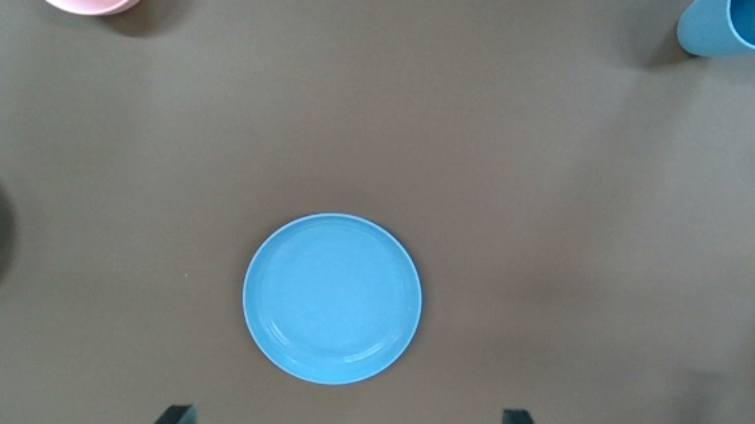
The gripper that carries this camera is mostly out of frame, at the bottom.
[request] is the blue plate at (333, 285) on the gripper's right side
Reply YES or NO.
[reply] NO
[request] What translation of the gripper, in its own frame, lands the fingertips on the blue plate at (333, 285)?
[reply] 0.048 meters left, 0.050 meters down, 0.430 meters forward
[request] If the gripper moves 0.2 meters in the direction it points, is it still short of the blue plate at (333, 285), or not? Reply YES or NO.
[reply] YES
